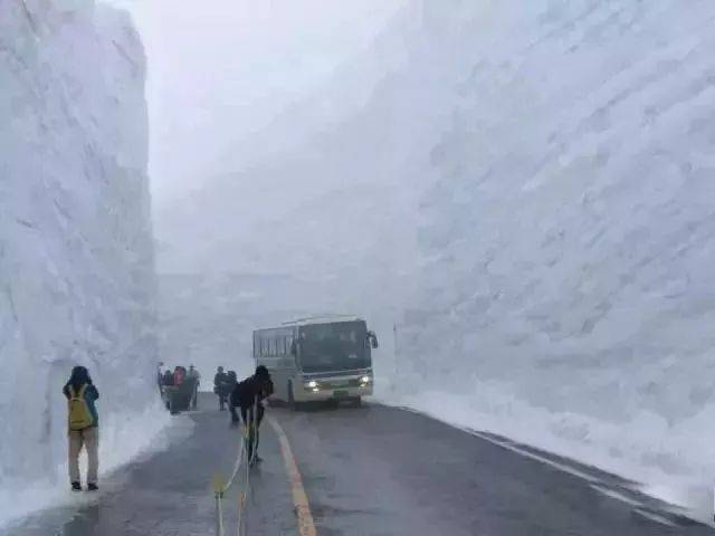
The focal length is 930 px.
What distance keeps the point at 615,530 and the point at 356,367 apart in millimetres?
20938

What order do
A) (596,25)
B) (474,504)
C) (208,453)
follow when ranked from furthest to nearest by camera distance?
(596,25) → (208,453) → (474,504)

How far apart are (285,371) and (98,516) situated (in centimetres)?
2135

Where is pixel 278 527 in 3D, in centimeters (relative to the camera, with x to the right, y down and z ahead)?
(-78, 258, 918)

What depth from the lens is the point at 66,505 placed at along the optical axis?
1086cm

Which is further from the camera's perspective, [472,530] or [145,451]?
[145,451]

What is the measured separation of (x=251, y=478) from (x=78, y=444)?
2.55 m

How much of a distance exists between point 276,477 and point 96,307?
407 inches

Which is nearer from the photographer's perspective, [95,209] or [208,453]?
[208,453]

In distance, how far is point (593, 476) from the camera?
12586mm

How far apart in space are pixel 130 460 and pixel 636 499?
29.3 feet

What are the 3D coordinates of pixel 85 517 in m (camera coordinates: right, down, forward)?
(-2.93, 2.69, 9.97)

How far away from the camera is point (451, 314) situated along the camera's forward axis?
4197cm

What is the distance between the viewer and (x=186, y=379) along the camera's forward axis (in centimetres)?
3534

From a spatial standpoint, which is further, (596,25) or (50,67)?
(596,25)

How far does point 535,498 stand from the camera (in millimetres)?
10766

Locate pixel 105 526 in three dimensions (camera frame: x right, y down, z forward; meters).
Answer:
(-2.56, 2.63, 9.41)

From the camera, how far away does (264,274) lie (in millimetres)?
74188

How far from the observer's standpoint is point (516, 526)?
9.14 metres

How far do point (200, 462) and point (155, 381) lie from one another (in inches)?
629

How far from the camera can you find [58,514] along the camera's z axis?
10211 millimetres

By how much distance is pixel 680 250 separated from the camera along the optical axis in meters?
25.8

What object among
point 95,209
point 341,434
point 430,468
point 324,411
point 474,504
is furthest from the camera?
point 324,411
